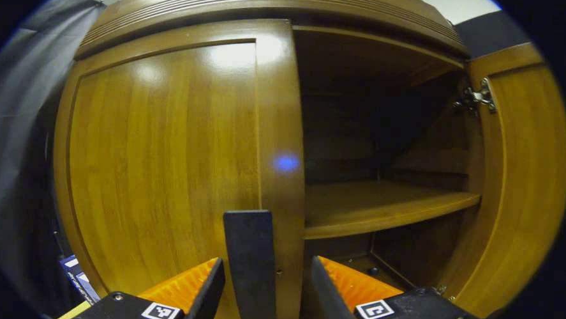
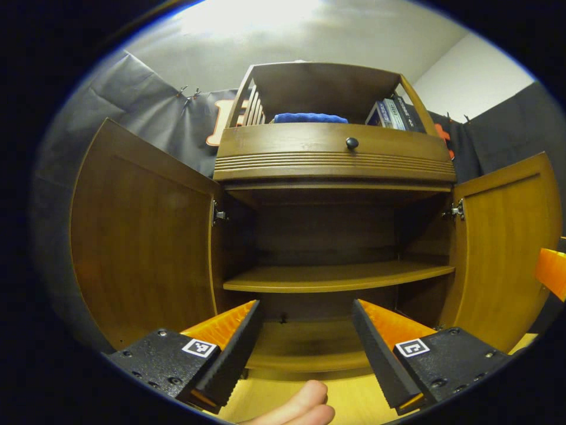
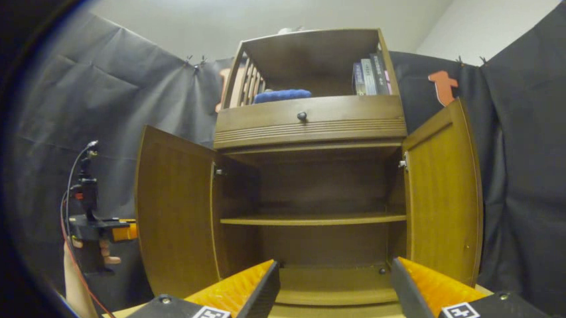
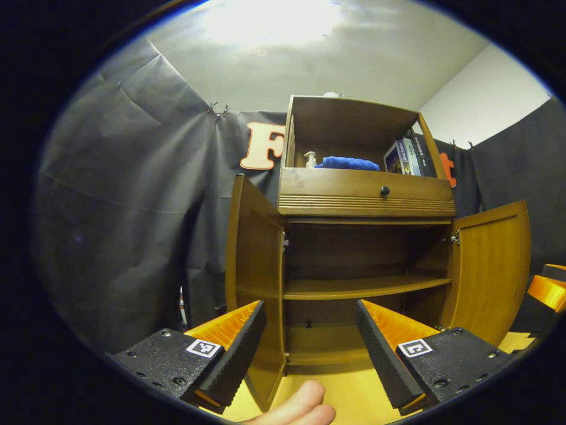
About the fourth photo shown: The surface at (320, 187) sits 460 millimetres from the camera.
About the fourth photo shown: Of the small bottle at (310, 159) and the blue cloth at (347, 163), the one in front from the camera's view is the blue cloth.
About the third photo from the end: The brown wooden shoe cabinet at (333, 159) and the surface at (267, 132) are 151 millimetres apart.
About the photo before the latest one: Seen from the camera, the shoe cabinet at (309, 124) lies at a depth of 570 millimetres.
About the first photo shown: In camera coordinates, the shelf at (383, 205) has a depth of 211 millimetres.
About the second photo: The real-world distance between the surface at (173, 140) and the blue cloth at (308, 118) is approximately 638 millimetres.
